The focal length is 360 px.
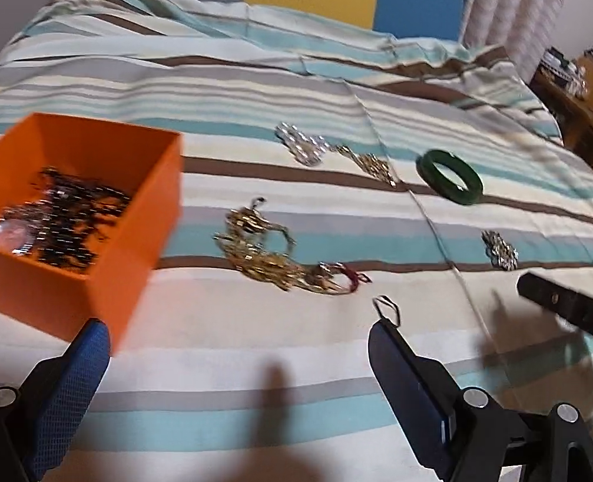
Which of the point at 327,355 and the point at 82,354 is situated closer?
the point at 82,354

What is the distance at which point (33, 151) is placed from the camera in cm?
17.0

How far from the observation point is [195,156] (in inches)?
9.91

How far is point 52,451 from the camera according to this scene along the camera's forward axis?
59mm

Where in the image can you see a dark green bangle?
[449, 175]

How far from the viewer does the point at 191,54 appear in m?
0.412

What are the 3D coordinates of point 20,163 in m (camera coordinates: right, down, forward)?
(-0.156, -0.044, 0.160)

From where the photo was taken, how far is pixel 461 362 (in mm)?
190

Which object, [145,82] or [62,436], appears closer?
[62,436]

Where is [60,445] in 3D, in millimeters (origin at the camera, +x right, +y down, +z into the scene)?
(-54, 51, 63)

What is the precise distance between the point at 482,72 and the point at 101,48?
981 mm

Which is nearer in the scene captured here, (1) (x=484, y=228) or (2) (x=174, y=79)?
(1) (x=484, y=228)

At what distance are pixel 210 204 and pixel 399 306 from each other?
0.132 metres

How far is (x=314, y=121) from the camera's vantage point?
0.332 metres

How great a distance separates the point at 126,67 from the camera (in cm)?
33.2

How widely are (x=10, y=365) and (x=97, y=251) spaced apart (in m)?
0.077

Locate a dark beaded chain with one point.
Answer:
(76, 217)

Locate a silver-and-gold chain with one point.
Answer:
(304,146)

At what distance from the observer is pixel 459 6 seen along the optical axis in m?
0.959

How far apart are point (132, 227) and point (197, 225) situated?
0.077 meters
